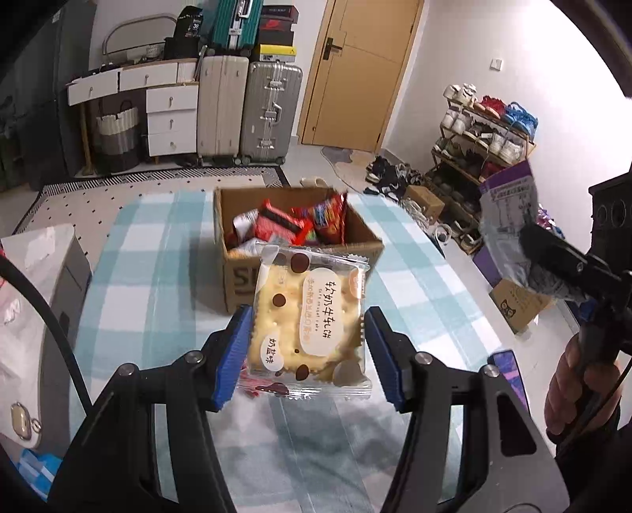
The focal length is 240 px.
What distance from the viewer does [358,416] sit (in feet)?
0.861

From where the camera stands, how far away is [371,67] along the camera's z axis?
2.073 metres

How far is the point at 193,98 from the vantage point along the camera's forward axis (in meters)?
1.299

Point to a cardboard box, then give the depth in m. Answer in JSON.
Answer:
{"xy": [237, 272], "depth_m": 0.305}

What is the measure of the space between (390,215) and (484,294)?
134.1 cm

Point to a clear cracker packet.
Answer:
(310,316)

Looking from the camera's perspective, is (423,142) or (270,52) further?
(423,142)

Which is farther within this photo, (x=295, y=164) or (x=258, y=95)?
(x=295, y=164)

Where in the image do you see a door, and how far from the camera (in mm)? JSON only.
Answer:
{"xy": [356, 71], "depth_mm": 2081}

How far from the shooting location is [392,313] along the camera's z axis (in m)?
0.415

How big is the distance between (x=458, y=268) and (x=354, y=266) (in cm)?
181.3

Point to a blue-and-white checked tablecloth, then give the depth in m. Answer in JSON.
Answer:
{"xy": [158, 300], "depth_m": 0.329}

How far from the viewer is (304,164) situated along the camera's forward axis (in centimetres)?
218.9

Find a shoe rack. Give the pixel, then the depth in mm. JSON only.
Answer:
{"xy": [482, 138], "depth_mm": 1417}

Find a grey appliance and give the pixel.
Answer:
(59, 284)

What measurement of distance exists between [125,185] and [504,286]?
2.899m

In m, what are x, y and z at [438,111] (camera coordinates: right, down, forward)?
(1.405, -1.521, 2.085)

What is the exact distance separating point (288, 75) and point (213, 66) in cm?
54.2

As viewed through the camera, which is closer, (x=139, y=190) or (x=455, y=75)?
(x=139, y=190)

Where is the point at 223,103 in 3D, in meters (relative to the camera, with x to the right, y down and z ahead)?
(-0.608, -1.024, 1.407)

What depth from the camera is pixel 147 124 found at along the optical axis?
131.1cm

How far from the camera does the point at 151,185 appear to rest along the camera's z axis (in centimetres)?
147.0

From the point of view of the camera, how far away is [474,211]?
5.407 feet
